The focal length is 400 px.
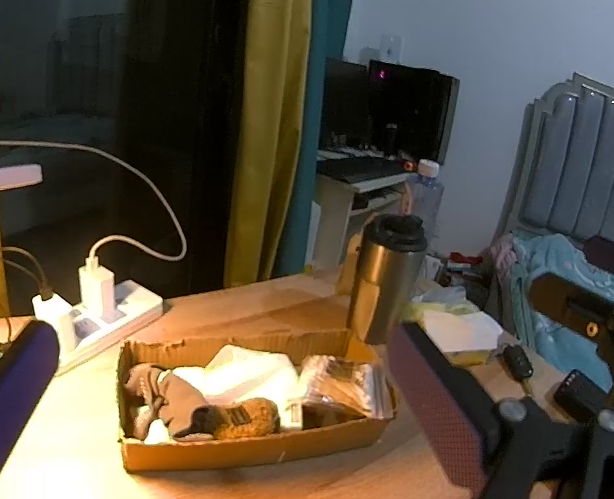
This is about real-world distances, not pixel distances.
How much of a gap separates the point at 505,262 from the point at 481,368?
1325 mm

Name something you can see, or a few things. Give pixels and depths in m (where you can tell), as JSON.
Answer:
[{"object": "shallow cardboard box", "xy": [256, 446], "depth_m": 0.308}, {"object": "clear bag", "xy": [343, 382]}, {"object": "steel tumbler", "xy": [382, 278], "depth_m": 0.498}]

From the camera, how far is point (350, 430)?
34.0cm

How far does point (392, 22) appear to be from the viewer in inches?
73.59

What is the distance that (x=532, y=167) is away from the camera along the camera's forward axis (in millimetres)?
1836

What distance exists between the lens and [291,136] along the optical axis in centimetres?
106.3

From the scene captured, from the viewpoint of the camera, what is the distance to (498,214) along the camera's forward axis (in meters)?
2.036

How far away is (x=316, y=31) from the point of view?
0.994 metres

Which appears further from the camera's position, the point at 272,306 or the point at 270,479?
the point at 272,306

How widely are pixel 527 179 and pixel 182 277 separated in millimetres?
1779

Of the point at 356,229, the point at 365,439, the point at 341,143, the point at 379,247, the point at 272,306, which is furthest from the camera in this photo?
the point at 341,143

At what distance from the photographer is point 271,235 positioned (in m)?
1.157

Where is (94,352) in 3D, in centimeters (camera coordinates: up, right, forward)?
(-12.8, -24.5, 41.1)

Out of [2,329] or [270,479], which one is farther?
[2,329]

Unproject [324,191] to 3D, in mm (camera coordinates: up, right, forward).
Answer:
(192, 60, 1333)

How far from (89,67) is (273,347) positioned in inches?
28.18

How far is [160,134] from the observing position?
933 millimetres

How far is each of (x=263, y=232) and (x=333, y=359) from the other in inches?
29.03
